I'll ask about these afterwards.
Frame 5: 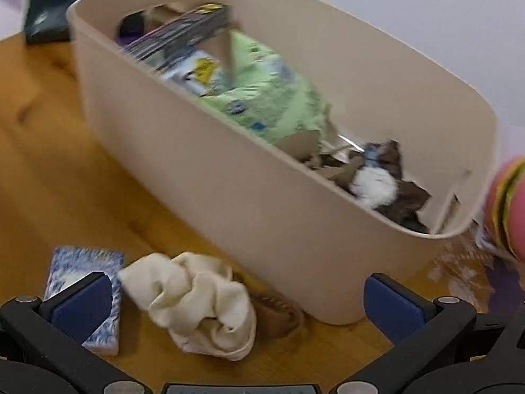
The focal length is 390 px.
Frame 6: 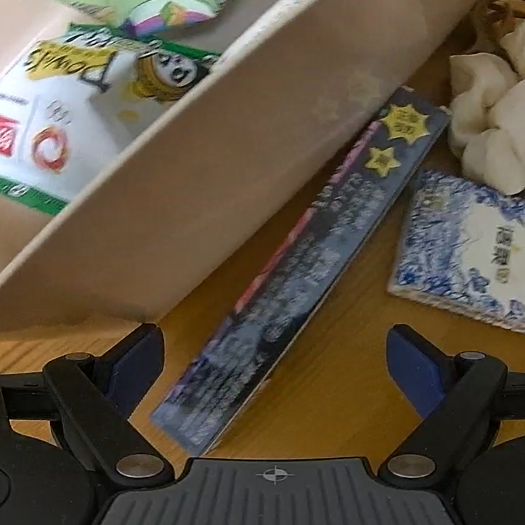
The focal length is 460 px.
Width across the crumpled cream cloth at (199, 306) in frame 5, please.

0.079 metres

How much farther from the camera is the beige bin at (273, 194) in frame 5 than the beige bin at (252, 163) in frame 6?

0.075 metres

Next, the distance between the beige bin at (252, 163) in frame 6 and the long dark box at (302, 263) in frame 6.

0.055 metres

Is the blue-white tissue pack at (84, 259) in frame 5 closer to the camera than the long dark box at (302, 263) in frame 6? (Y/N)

N

